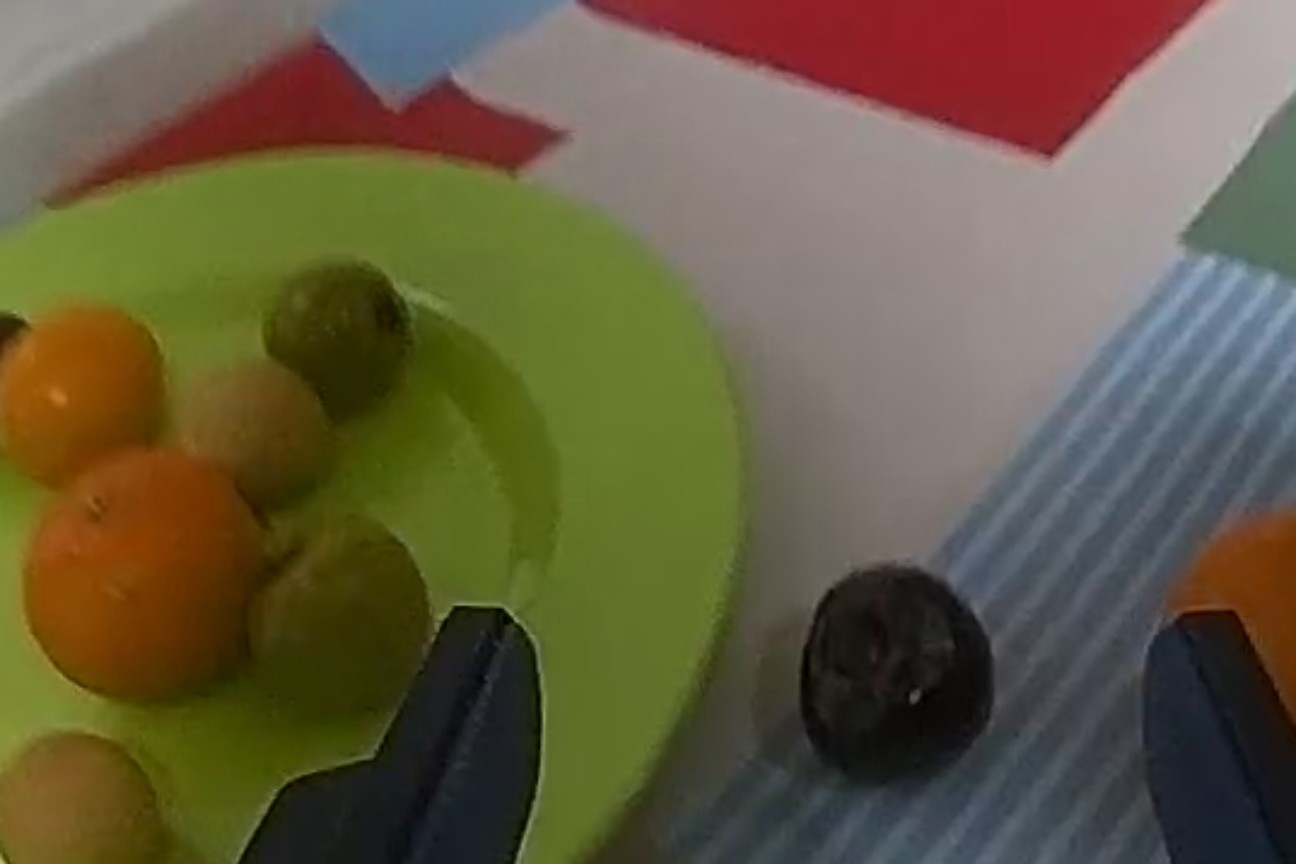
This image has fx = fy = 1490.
Prompt: With fingers that open to 0.05 metres, is the dark fruit seen at 896,669 narrow enough for the gripper to close around it?
Response: yes

Prompt: camera fixed. does the dark fruit seen at 896,669 move left or right to get centred horizontally?
Response: left

